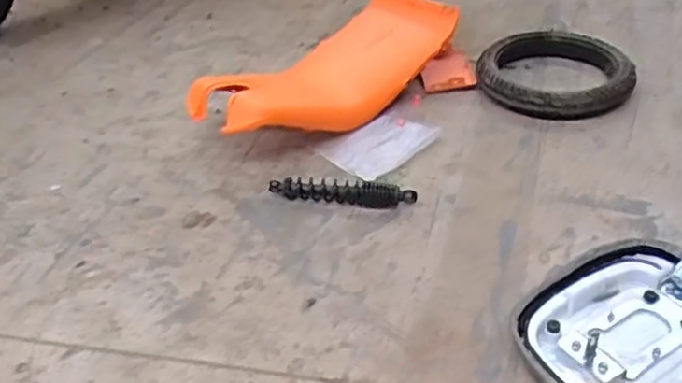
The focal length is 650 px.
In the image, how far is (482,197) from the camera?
124.4 centimetres

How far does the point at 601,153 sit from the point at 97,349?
1.03 m

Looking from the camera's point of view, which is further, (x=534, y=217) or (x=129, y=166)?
(x=129, y=166)

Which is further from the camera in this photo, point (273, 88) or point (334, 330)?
point (273, 88)

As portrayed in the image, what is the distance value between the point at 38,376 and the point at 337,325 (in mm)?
458

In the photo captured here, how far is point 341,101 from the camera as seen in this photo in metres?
1.63

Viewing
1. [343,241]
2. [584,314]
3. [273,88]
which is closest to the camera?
[584,314]

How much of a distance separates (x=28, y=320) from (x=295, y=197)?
19.99 inches

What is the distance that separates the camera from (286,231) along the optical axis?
3.987 feet

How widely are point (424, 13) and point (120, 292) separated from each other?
941mm

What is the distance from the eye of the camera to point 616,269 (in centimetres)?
105.1

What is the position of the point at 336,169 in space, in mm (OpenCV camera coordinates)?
(-9, -45, 1339)

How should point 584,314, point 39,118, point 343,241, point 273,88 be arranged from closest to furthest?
point 584,314 < point 343,241 < point 273,88 < point 39,118

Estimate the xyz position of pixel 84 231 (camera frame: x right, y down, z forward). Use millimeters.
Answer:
(-481, 74, 1226)

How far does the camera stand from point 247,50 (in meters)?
1.64

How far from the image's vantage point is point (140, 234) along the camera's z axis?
1223mm

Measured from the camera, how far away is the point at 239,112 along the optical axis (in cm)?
129.0

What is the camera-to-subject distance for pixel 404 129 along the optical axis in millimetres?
1416

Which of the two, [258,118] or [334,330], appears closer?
[334,330]

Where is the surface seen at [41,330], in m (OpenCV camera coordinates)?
(-0.482, 0.223, 1.053)

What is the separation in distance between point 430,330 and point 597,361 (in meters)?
0.24

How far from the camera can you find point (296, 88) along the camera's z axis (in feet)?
4.48

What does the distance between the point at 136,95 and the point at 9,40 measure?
52.9 centimetres
